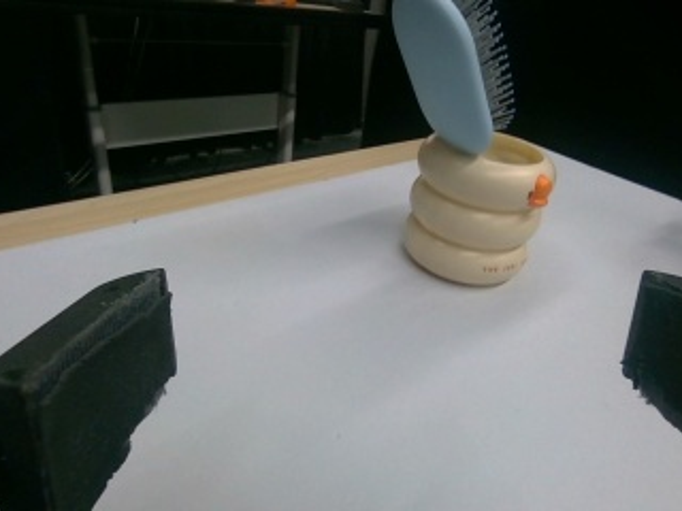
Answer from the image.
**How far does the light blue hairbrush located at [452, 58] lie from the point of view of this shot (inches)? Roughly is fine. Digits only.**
10

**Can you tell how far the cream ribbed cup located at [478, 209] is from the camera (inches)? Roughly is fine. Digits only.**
13

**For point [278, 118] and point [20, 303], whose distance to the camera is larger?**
point [278, 118]

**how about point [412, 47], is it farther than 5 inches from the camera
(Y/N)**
Y.

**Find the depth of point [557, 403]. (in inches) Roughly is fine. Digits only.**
10

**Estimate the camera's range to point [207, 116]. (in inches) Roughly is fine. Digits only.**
68

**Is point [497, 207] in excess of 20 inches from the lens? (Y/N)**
N.

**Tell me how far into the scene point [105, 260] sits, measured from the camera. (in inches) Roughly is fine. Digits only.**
13

